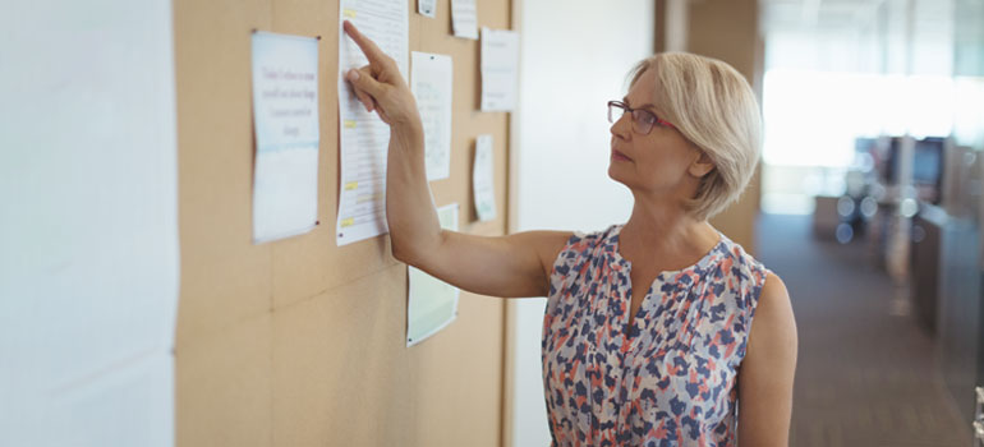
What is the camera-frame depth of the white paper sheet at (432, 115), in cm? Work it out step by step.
Opposite edges: (432, 53), (432, 181)
Real span parallel to the image plane ≈ 24.9 cm
Span in pixels = 181 − 53 = 128 px
Focal length ≈ 920 px
Distance from the camera = focal length × real span ÷ span in pixels = 920 × 24.9 ÷ 128 = 179.0 cm
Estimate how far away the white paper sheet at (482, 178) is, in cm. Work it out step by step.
Opposite edges: (481, 134), (485, 221)
Real span parallel to the image plane ≈ 20.0 cm
Span in pixels = √((485 − 481)² + (221 − 134)²) = 87 px
Distance from the camera = focal length × real span ÷ span in pixels = 920 × 20.0 ÷ 87 = 211.5 cm
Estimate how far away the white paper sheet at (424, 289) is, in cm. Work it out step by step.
Opposite edges: (437, 209), (433, 335)
Real span parallel to the image plane ≈ 25.3 cm
Span in pixels = √((437 − 433)² + (335 − 209)²) = 126 px
Distance from the camera = focal length × real span ÷ span in pixels = 920 × 25.3 ÷ 126 = 184.7 cm
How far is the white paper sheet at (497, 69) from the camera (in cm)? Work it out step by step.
Opposite edges: (499, 30), (499, 112)
Real span parallel to the image plane ≈ 18.9 cm
Span in pixels = 112 − 30 = 82 px
Distance from the camera = focal length × real span ÷ span in pixels = 920 × 18.9 ÷ 82 = 212.0 cm
